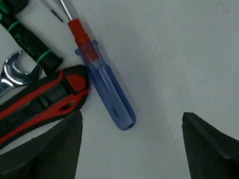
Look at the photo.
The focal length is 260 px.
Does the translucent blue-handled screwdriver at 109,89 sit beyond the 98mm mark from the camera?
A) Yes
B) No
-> A
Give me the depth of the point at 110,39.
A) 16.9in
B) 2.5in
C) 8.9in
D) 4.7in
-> C
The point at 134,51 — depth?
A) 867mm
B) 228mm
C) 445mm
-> B
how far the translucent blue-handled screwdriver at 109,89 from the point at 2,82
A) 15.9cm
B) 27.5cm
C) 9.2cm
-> C
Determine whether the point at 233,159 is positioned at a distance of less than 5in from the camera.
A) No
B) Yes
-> B
